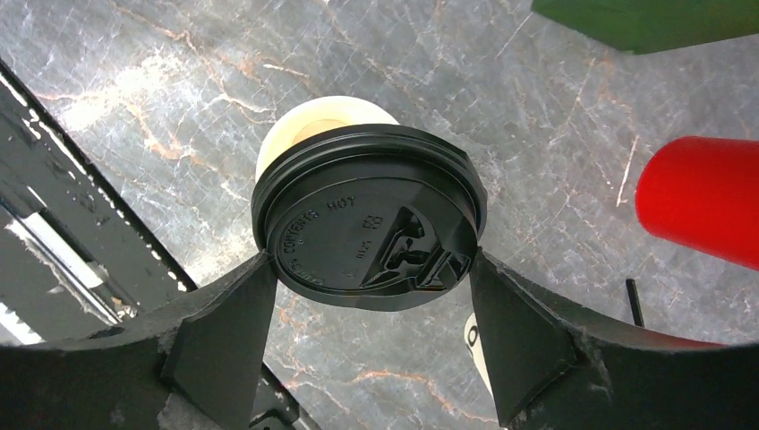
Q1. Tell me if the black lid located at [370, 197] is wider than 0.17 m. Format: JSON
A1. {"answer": false}

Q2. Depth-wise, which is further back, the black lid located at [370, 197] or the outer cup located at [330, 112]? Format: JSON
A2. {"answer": "outer cup"}

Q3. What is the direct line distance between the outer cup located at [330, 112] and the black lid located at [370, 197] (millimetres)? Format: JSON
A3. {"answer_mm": 92}

